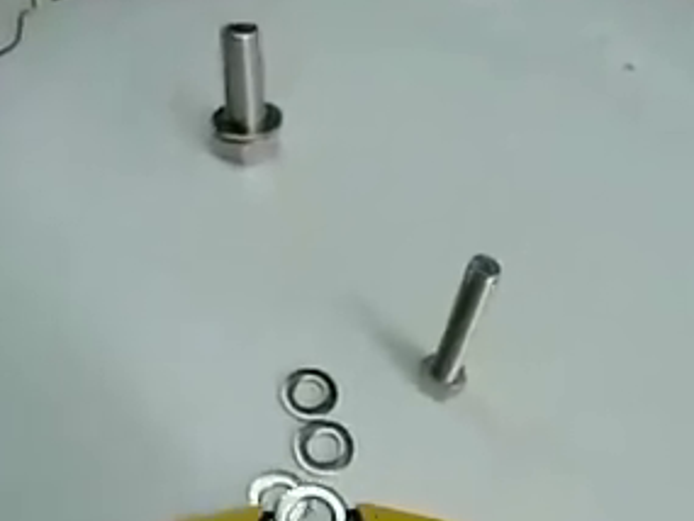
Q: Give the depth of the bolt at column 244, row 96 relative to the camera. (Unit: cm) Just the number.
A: 23.0
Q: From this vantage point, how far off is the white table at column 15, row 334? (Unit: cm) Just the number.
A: 17.5
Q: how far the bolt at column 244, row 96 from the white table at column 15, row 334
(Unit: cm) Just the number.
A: 14.8
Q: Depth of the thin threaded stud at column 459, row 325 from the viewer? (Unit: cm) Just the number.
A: 14.7
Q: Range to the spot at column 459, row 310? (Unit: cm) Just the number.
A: 14.4
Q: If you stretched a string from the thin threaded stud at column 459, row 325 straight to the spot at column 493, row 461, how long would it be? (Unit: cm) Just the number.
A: 5.1
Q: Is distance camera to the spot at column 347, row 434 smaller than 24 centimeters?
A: yes
